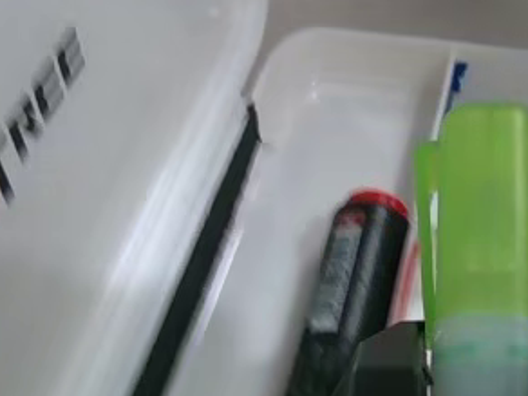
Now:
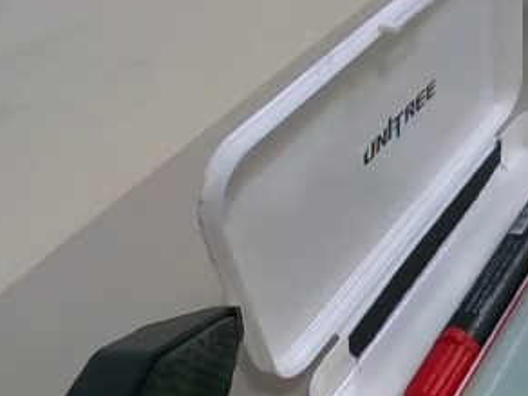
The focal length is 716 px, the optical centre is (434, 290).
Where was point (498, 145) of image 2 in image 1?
[250, 114]
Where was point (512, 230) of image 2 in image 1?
[315, 317]
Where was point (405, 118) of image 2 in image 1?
[18, 147]
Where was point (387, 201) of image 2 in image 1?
[33, 332]
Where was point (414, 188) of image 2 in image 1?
[97, 264]
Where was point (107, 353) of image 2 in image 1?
on the gripper
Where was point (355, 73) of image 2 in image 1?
out of view
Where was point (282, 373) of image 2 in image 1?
out of view
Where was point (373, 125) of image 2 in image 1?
out of view
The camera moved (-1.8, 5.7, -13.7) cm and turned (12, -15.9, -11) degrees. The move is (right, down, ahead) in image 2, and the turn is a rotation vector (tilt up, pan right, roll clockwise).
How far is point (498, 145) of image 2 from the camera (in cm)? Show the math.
Same point in image 1: (250, 114)
Lens distortion: small
With the camera's turn undone = (250, 114) rotated by (-12, 15.9, 11) degrees = (475, 259)
Shift in y = 259 - 145 = 114 px
Pixels from centre = 259 - 290 = -31 px
Depth = (focal length * move down - pixels from centre * move ahead) / shift = (716 * 5.7 - (-31) * (-13.7)) / 114 = (4081.2 - 424.7) / 114 = 3656.5 / 114 = 32.1 cm
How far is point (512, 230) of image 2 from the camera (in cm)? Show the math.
Same point in image 1: (315, 317)
Lens distortion: small
With the camera's turn undone = (315, 317) rotated by (-12, 15.9, 11) degrees = (496, 465)
Shift in y = 465 - 230 = 235 px
Pixels from centre = 465 - 290 = 175 px
Depth = (focal length * move down - pixels from centre * move ahead) / shift = (716 * 5.7 - 175 * (-13.7)) / 235 = (4081.2 - (-2397.5)) / 235 = 6478.7 / 235 = 27.6 cm
